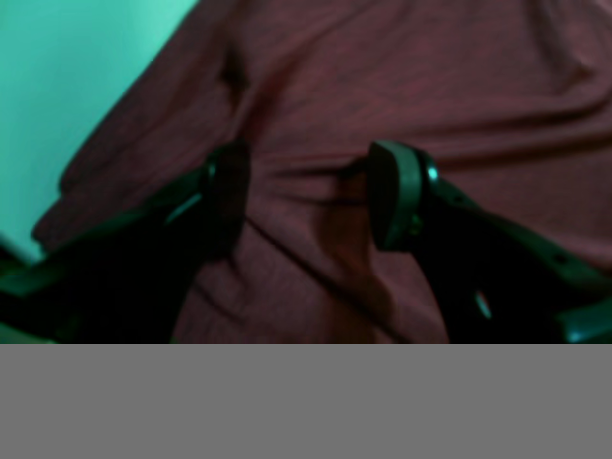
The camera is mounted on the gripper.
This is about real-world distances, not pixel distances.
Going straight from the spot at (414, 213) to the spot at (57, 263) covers 86 millimetres.
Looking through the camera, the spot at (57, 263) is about 47 millimetres away.
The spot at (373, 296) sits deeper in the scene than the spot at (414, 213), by 44 millimetres.
